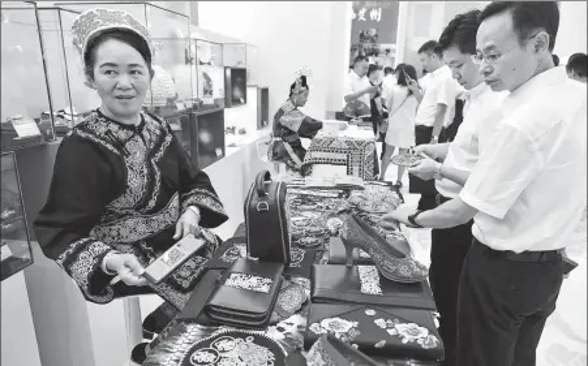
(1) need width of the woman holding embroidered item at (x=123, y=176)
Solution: 36 centimetres
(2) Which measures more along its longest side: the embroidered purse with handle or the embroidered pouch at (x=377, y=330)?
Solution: The embroidered pouch
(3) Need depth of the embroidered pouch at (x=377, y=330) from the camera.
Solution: 108 centimetres
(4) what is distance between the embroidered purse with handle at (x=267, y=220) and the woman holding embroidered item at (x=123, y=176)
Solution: 37 centimetres
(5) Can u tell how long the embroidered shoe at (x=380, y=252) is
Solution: 26 centimetres
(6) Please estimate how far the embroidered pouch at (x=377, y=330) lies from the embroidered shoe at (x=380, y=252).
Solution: 25 centimetres
